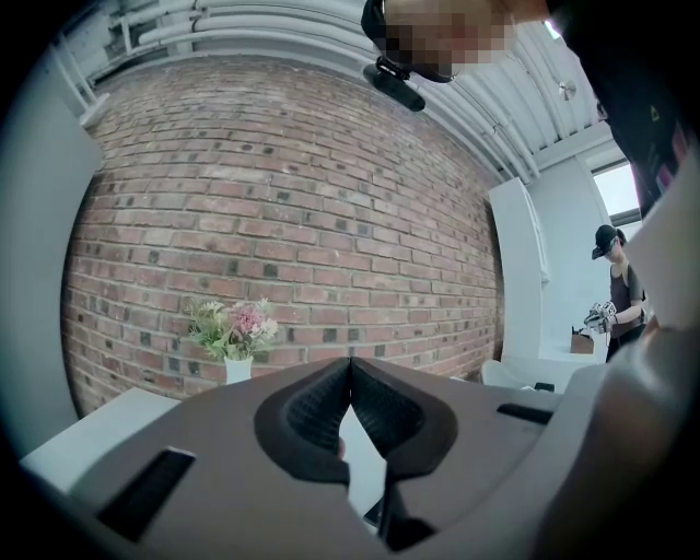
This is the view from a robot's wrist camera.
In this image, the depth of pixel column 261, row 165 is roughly 47 centimeters.
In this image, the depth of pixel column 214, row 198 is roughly 40 centimeters.
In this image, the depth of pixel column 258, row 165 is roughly 46 centimeters.
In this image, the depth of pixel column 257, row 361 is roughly 40 centimeters.
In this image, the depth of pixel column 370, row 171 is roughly 63 centimeters.
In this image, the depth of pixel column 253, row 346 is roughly 30 centimeters.
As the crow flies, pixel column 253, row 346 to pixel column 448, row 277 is 83 centimeters.
